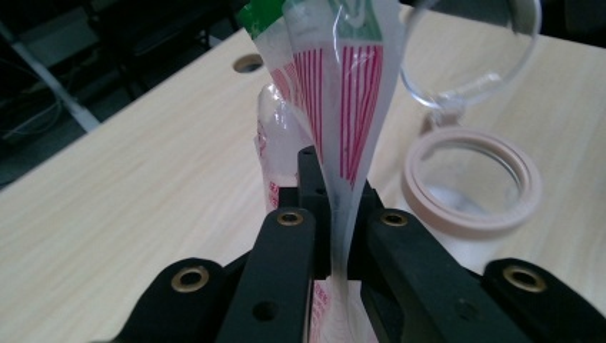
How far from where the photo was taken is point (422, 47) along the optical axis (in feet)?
1.422

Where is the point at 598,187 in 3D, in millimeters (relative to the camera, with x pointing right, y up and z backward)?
(264, -14, -276)

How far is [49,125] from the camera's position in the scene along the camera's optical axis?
146.2cm

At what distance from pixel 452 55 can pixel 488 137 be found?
257 millimetres

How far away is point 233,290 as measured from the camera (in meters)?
0.063

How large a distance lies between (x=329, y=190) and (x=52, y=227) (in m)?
0.367

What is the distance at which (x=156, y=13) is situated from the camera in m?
1.053

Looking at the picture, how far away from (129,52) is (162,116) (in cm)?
74.3

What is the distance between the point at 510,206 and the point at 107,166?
15.94 inches

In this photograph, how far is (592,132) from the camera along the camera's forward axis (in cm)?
31.2

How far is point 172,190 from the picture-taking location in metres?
0.336

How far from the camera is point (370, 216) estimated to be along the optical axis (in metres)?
0.079

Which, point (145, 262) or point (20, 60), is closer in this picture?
point (145, 262)

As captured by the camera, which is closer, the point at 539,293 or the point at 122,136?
the point at 539,293

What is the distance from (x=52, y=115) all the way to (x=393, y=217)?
6.290 ft

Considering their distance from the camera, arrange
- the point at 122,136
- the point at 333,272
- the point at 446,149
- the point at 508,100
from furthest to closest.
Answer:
the point at 122,136, the point at 508,100, the point at 446,149, the point at 333,272

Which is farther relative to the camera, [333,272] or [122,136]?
[122,136]

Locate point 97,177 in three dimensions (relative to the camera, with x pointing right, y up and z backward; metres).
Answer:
(-0.241, -0.007, -0.361)

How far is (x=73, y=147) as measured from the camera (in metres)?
0.401

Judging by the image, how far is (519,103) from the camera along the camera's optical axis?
348mm

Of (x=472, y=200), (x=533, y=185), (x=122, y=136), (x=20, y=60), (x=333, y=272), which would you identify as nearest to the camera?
(x=333, y=272)

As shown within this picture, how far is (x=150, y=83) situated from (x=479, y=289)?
4.430 feet

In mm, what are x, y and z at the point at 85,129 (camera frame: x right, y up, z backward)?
(-998, 195, -1409)
